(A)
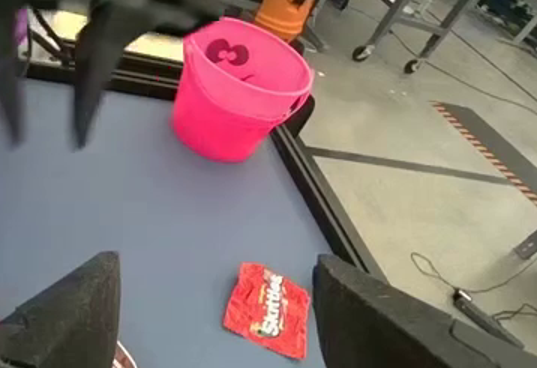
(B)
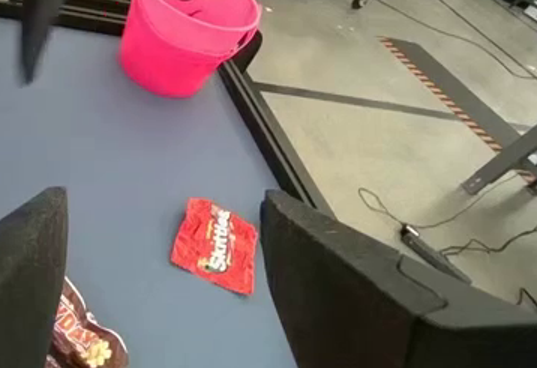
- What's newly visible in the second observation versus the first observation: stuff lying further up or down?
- down
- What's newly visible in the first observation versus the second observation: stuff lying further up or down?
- up
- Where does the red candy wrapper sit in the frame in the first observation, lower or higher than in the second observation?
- lower
